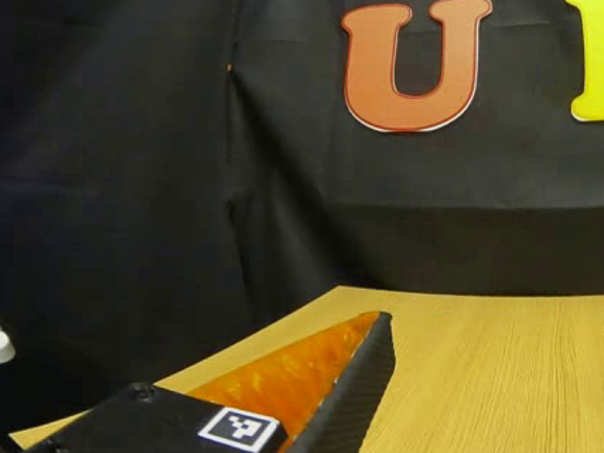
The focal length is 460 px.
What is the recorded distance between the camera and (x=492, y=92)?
683mm

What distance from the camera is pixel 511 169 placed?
678mm

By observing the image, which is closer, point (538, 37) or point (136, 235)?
point (538, 37)

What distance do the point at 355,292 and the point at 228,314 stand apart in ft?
1.097

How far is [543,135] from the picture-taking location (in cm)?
64.1

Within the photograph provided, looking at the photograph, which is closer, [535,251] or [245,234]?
[535,251]

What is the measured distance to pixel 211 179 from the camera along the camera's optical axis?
3.046 feet

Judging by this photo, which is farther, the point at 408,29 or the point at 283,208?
the point at 283,208

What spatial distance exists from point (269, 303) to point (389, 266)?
1.034ft

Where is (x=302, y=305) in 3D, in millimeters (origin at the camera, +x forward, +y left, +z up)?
(971, 10, -188)

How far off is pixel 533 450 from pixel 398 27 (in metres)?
0.789

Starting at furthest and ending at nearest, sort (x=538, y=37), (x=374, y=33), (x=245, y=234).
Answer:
1. (x=245, y=234)
2. (x=374, y=33)
3. (x=538, y=37)

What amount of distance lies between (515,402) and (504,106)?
54.4cm

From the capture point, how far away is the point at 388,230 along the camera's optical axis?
0.816 meters

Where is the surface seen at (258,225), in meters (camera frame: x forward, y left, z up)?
(0.960, 0.094, -0.001)

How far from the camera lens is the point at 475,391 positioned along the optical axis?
0.419 m

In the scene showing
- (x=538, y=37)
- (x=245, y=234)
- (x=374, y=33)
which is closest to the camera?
(x=538, y=37)

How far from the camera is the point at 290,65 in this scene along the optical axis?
2.859ft

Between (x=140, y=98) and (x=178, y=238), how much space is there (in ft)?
0.982

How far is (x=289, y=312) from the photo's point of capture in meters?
0.993

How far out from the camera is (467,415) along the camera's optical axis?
0.383 metres

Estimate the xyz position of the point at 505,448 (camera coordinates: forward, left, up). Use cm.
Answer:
(32.1, -14.0, -22.4)

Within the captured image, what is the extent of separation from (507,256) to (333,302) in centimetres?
30.5
